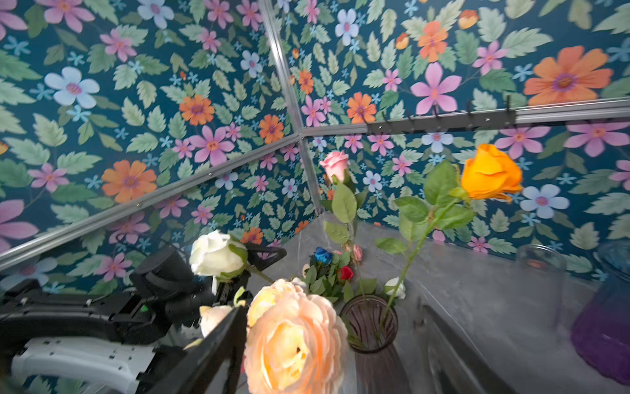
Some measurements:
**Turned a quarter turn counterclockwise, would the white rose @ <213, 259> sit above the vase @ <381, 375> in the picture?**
no

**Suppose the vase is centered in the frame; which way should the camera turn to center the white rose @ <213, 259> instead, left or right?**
left

